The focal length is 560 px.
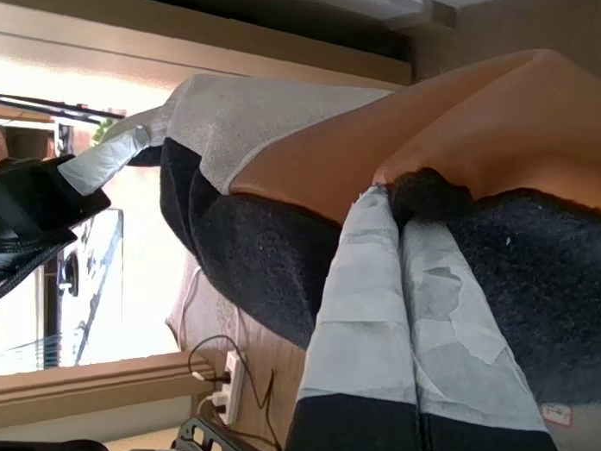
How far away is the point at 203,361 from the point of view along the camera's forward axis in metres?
1.98

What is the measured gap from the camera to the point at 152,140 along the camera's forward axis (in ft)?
1.27

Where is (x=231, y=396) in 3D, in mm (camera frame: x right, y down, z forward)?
(-226, 575, 1876)

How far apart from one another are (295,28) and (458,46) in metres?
0.28

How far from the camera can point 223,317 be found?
1.94 metres

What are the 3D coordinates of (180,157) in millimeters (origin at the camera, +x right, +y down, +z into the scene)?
(-70, -40, 338)

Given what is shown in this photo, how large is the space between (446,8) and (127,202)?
250.8cm

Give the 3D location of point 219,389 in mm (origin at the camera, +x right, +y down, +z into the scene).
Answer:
(-273, 565, 1926)

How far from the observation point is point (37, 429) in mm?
1615

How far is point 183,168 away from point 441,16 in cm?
71.3

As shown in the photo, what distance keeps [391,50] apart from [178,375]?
1303 mm

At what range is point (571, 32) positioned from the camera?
723mm

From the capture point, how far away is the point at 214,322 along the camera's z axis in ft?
6.64

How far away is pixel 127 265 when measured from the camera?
308.4cm

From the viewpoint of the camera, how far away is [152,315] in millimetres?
2648

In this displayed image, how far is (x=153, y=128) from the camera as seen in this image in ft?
1.26

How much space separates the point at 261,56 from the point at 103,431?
133.6 cm

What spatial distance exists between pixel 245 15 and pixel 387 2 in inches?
8.95
